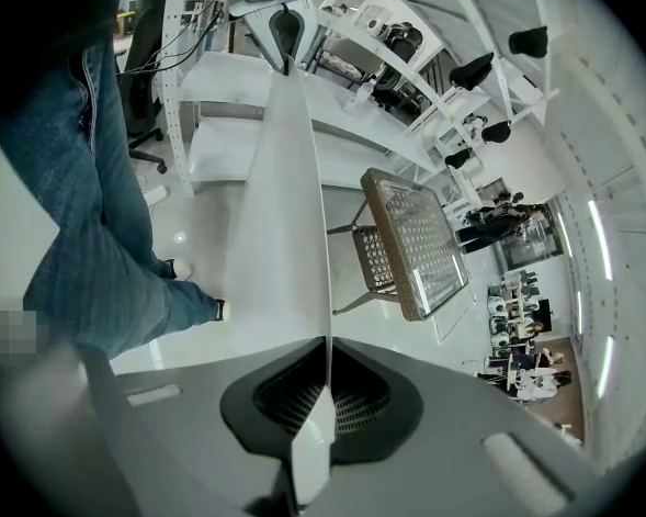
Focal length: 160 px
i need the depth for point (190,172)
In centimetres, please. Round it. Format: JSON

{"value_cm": 72}

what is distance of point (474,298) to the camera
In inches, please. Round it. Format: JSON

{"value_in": 86}

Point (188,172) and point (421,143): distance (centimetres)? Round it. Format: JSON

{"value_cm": 202}

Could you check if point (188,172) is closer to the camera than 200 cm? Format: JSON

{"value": true}

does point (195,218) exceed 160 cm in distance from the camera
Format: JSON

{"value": false}

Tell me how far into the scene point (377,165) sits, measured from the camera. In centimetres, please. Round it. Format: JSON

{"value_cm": 157}

